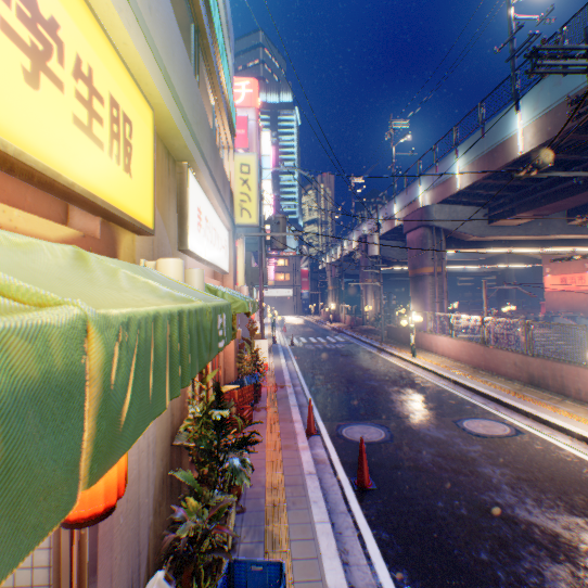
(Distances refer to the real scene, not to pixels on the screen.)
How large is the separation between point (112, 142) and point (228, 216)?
712 centimetres

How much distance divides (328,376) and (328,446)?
7.08 meters

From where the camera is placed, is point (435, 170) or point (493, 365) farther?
point (435, 170)

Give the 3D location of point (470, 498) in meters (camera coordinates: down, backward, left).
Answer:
(3.43, -6.15, -2.96)

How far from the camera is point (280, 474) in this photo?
21.5 feet

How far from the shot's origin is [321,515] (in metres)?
5.34

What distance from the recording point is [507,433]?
890 cm

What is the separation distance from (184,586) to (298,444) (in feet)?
16.2

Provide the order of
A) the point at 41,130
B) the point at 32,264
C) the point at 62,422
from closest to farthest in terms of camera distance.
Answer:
the point at 62,422 < the point at 32,264 < the point at 41,130

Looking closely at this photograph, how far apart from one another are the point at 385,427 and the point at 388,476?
254cm

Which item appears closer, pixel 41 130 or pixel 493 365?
pixel 41 130

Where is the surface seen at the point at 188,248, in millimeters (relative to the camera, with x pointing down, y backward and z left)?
(-695, -5197, 1619)

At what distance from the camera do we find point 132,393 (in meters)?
0.88

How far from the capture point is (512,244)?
25.1 m

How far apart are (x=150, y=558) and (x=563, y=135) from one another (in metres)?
18.0

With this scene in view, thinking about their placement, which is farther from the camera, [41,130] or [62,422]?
[41,130]

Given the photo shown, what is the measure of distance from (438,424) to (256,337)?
6.70 meters

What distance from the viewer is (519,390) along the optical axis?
12.0m

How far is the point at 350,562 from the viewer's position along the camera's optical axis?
4703 millimetres

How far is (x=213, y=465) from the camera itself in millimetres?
4992

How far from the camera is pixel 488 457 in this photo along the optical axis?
7.65 m

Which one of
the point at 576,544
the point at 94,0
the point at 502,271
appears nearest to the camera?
the point at 94,0

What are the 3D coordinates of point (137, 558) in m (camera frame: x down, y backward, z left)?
(2.62, -3.55, 1.57)
